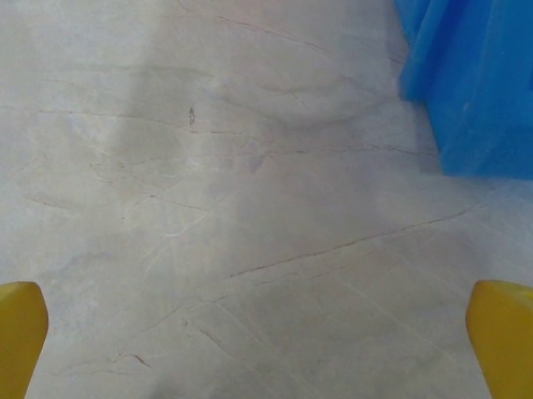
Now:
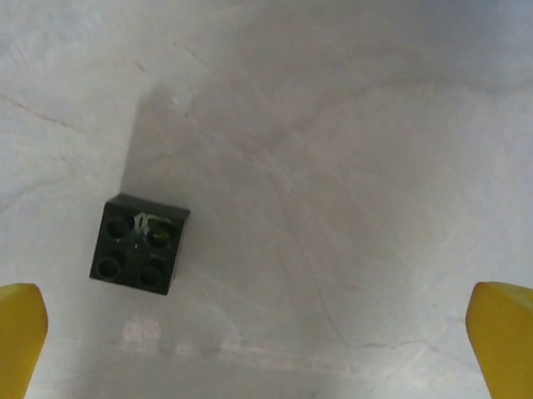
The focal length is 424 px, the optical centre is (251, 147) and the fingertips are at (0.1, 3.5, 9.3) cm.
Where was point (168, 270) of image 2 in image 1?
out of view
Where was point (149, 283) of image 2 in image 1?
out of view
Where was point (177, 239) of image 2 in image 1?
out of view
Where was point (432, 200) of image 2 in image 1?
out of view
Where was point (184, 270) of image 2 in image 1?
out of view
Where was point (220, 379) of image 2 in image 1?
out of view
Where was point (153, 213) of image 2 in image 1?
out of view
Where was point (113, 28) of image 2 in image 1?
[110, 312]
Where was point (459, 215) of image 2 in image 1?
out of view
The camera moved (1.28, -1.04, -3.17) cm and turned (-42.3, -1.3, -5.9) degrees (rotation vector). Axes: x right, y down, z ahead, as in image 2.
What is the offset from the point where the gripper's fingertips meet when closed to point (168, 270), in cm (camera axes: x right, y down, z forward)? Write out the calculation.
Match in image 1: out of view, so can't triangulate
Depth ≈ 16.7 cm
Right of the camera = (x − centre x) × depth / focal length = (168 − 251) × 16.7 / 424 = -3.3 cm
Down from the camera = (y − centre y) × depth / focal length = (270 − 147) × 16.7 / 424 = 4.8 cm
From the fingertips = (right, down, depth) − fingertips = (-3.3, 4.8, 16.7) − (0.1, 3.5, 9.3) = (-3.4, 1.3, 7.4) cm
Is that point where the fingertips would close? no
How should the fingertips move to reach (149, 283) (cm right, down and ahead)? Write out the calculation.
Match in image 1: out of view, so can't triangulate
Depth ≈ 16.6 cm
Right of the camera = (x − centre x) × depth / focal length = (149 − 251) × 16.6 / 424 = -4.0 cm
Down from the camera = (y − centre y) × depth / focal length = (283 − 147) × 16.6 / 424 = 5.3 cm
From the fingertips = (right, down, depth) − fingertips = (-4.0, 5.3, 16.6) − (0.1, 3.5, 9.3) = (-4.1, 1.8, 7.3) cm
Is that point where the fingertips would close? no
